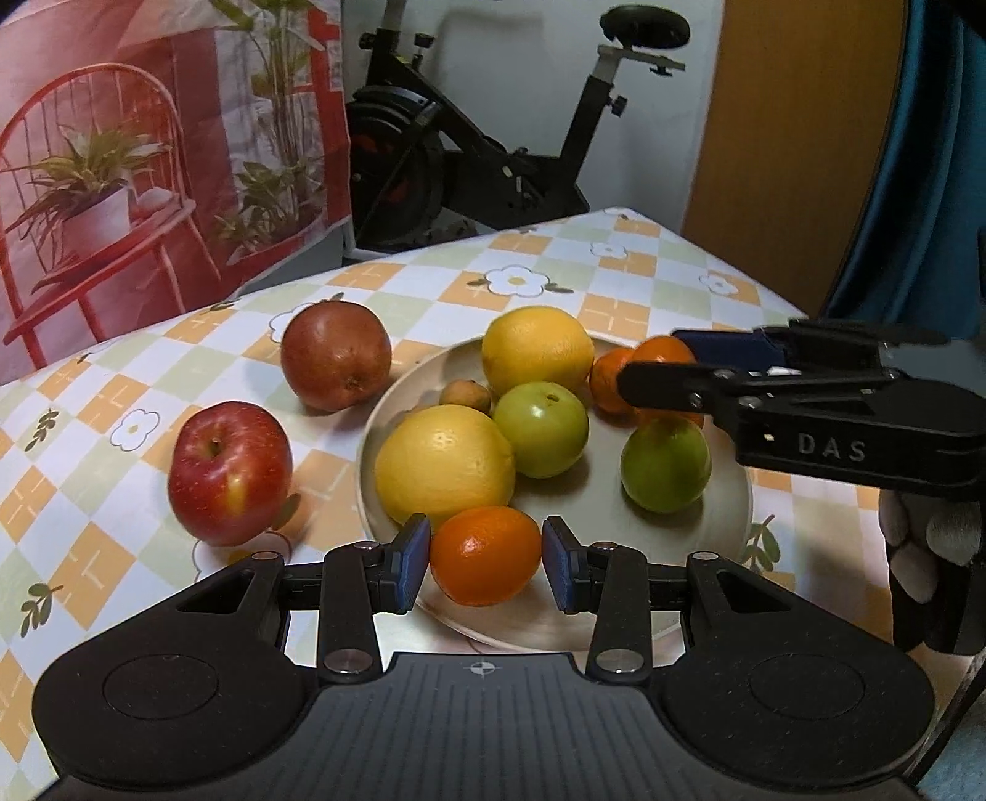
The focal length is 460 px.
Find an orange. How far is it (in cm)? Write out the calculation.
Pixel: (487, 549)
Edge pixels: (485, 506), (485, 605)
Apparent size = 605 − 506 = 99 px
Real size ≈ 3.3 cm
Distance from the camera = focal length × real size / apparent size = 460 × 3.3 / 99 = 15.3 cm
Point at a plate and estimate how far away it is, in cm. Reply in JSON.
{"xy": [586, 496], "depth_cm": 22.5}
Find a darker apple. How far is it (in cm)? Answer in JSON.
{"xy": [231, 463], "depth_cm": 17.4}
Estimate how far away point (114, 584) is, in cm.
17.6
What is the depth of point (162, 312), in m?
0.724
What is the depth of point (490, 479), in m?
0.182
